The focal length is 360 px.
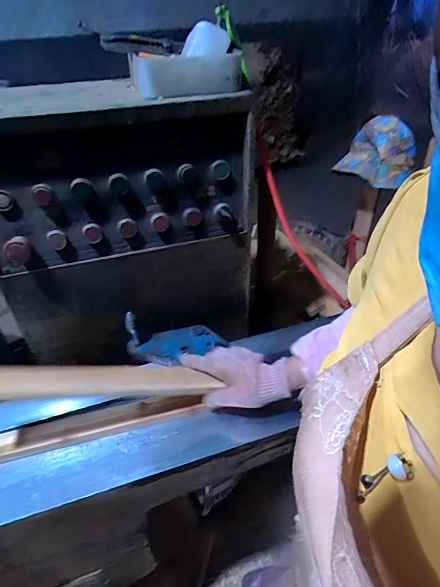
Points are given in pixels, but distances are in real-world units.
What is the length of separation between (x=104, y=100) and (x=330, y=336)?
1.670 feet

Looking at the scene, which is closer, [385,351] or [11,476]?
[385,351]

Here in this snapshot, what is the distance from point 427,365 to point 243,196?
1.534 ft

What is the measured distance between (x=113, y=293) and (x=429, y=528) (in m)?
0.578

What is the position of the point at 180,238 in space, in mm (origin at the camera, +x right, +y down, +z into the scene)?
(-70, -95, 631)

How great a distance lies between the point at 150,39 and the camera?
0.549 m

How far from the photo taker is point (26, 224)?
0.551m

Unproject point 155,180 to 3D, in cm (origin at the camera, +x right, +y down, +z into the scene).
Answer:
(-10.2, -17.8, 56.9)

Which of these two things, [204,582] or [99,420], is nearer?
[99,420]

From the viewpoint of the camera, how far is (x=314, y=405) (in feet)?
1.011

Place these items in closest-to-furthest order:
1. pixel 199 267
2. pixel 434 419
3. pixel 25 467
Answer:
1. pixel 434 419
2. pixel 25 467
3. pixel 199 267

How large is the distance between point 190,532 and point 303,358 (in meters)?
0.821

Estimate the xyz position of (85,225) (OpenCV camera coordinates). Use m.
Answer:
(-0.214, -0.107, 0.574)

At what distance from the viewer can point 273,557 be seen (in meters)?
1.104

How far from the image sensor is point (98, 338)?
71.2 cm

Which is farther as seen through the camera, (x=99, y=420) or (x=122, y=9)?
(x=99, y=420)

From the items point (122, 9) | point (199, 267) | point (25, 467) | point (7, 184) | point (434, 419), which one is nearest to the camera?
point (434, 419)

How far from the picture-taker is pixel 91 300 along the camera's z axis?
0.662m

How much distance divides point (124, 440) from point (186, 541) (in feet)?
2.246

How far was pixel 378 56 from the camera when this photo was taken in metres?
0.929

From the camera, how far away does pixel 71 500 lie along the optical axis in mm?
525

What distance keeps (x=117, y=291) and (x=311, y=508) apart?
50.0 cm

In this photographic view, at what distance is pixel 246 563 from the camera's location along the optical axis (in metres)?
1.093
